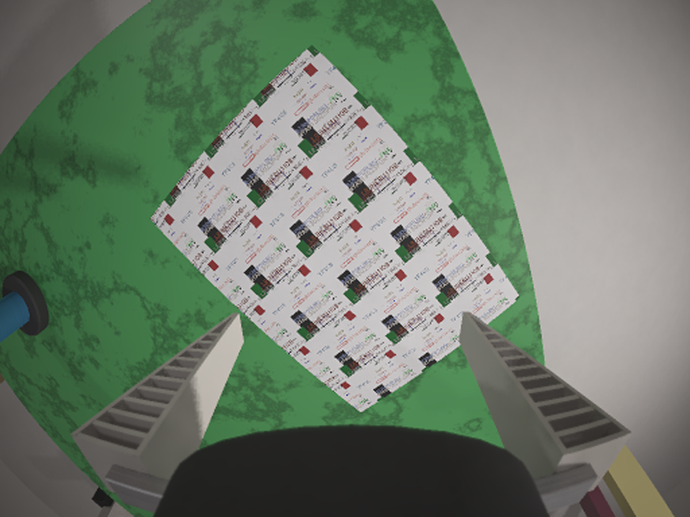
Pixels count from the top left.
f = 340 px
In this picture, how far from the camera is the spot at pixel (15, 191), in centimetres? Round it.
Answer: 26 cm
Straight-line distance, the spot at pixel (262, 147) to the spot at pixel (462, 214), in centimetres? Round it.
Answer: 18 cm
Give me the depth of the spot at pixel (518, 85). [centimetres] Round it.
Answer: 81 cm
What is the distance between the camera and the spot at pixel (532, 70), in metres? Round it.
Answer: 0.79 m
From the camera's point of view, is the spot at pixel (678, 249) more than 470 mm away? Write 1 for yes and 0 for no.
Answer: 1
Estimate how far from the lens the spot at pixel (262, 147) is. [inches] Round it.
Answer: 10 in
